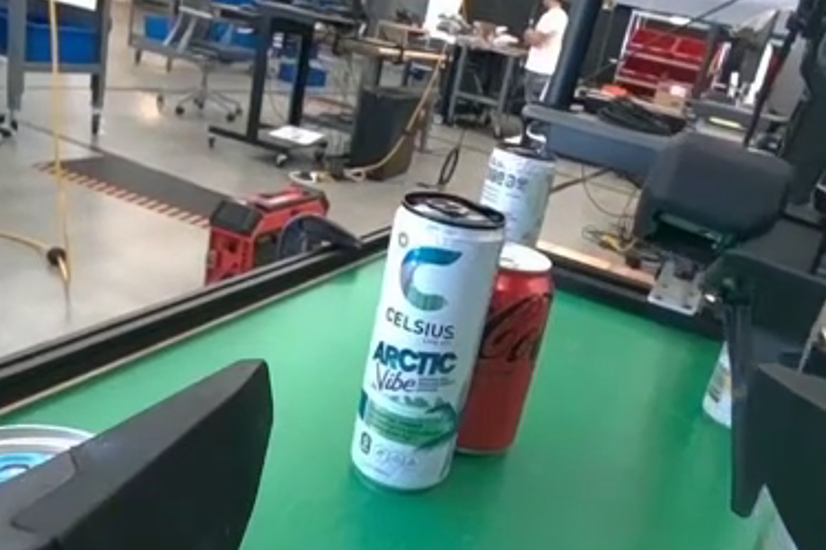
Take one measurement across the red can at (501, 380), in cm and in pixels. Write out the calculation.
Real span ≈ 12.4 cm
Endpoints: (484, 452), (533, 251)
Apparent span = √((533 - 484)² + (452 - 251)²) = 207 px
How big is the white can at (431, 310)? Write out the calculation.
Real span ≈ 15.6 cm
Endpoints: (396, 486), (455, 197)
Apparent span = √((455 - 396)² + (486 - 197)²) = 295 px
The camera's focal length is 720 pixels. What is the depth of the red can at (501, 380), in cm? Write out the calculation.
Depth = focal length × real span / apparent span = 720 × 12.4 / 207 = 43.1 cm
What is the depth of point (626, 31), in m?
3.999
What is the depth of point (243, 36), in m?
3.947
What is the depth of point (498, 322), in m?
0.402
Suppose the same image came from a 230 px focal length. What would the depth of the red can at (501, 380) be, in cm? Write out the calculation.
Depth = focal length × real span / apparent span = 230 × 12.4 / 207 = 13.8 cm
